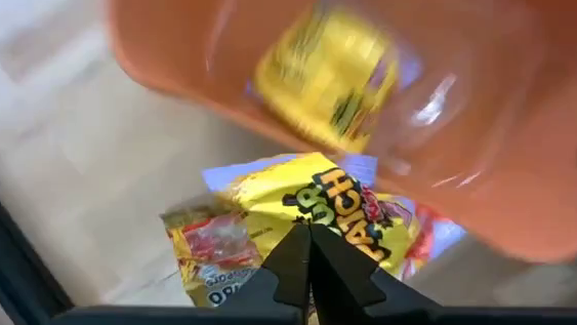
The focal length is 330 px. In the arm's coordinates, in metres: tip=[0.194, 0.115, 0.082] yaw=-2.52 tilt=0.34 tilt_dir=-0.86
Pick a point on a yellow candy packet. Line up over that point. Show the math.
Yellow candy packet: pixel (336, 211)
Where the gripper would land: (304, 212)
Offset right in the picture ≈ 0.009 m
Offset up in the picture ≈ 0.008 m
Picture right, in the arm's axes = (cos(yaw), sin(yaw)) = (cos(-2.52), sin(-2.52)) = (-0.813, -0.582)
Picture up, in the arm's axes = (-sin(yaw), cos(yaw)) = (0.582, -0.813)
Move = offset right × picture right + offset up × picture up = 0.009 × (-0.813, -0.582) + 0.008 × (0.582, -0.813) = (-0.003, -0.012) m
Goal = tip + move = (0.194, 0.115) + (-0.003, -0.012) = (0.191, 0.103) m
Length of the move = √((-0.003)² + (-0.012)²) = 0.012 m
Lined up before the move (within 0.02 m)? 0.012 < 0.02, so yes
